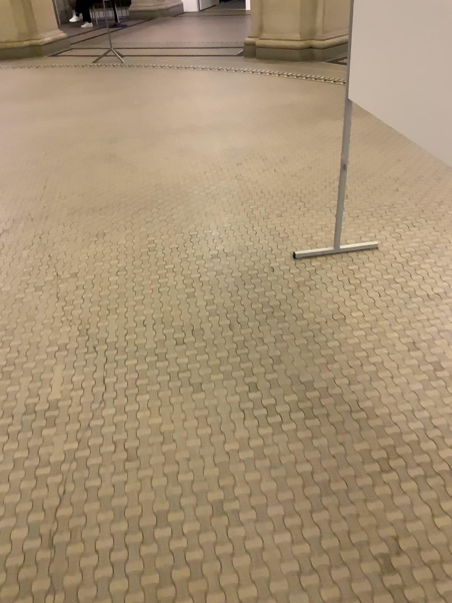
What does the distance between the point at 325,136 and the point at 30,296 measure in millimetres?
2716

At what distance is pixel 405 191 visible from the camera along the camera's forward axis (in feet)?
9.96

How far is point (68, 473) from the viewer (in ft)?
5.04

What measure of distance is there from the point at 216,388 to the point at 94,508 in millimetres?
565

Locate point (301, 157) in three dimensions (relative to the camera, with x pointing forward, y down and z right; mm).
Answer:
(3643, -1000, 557)

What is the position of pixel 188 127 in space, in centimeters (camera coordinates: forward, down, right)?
(439, -147, -32)

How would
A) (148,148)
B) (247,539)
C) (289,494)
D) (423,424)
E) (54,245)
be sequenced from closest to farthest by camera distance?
1. (247,539)
2. (289,494)
3. (423,424)
4. (54,245)
5. (148,148)

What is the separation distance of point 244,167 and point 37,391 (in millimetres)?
2270

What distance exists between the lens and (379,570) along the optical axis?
1242 mm

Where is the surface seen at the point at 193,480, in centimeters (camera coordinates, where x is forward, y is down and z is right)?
(148, 55, -9)

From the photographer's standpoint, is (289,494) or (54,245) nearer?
(289,494)

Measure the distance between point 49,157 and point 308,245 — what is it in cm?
243

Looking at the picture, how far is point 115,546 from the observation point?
1333 mm

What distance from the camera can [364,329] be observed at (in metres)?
2.00

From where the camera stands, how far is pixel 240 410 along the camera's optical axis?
170 cm

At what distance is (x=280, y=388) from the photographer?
1766 mm

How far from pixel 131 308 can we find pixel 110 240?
26.8 inches

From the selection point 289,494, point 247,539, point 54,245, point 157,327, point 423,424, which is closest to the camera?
point 247,539

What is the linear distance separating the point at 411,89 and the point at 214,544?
1428 millimetres

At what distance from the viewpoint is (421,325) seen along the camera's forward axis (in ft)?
6.54

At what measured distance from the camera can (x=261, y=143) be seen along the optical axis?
3930mm

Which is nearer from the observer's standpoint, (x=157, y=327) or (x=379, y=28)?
(x=379, y=28)
